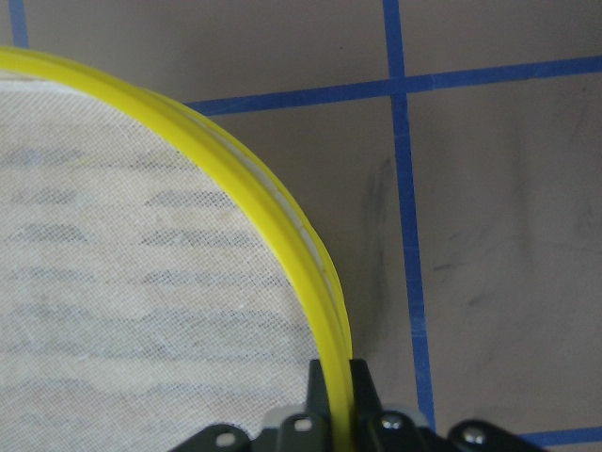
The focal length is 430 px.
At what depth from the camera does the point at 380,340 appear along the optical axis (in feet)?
0.93

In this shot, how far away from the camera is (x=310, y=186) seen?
0.917 ft

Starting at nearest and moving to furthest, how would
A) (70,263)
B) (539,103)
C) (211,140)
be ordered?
(211,140)
(70,263)
(539,103)

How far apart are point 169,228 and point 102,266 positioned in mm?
33

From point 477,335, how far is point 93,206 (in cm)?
23.7

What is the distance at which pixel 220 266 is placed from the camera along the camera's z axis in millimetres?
162

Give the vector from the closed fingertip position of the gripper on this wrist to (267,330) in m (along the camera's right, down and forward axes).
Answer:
(-0.025, -0.020, 0.002)

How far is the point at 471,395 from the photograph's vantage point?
0.28 meters

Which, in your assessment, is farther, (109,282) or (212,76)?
(212,76)

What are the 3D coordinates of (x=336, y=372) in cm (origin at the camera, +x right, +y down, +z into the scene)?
(0.9, 4.4, 12.8)

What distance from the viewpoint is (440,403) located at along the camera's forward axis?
284 mm

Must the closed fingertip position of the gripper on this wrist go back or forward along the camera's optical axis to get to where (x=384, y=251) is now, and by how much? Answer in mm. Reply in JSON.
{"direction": "forward", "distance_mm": 120}

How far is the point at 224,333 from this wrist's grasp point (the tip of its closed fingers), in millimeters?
46

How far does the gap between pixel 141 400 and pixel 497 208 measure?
0.748ft

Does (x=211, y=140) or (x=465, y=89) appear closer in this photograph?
(x=211, y=140)

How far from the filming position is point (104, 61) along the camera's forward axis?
280 mm

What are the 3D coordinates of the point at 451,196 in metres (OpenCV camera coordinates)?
(0.092, -0.017, 0.277)

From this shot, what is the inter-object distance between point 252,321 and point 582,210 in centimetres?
22.9

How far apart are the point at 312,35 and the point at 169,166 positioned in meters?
0.16

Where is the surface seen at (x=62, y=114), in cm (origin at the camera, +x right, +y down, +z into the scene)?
(-8.3, -3.7, 14.7)

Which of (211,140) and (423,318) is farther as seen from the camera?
(423,318)

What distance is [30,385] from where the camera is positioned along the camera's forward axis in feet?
0.57

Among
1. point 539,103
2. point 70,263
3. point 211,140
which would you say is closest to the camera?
point 211,140

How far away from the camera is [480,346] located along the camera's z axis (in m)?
0.28

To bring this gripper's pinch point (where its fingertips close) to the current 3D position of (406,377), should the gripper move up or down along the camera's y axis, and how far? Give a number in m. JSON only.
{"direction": "down", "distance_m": 0.040}

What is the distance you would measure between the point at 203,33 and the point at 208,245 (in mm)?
176

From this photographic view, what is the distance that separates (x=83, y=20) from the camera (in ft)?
0.92
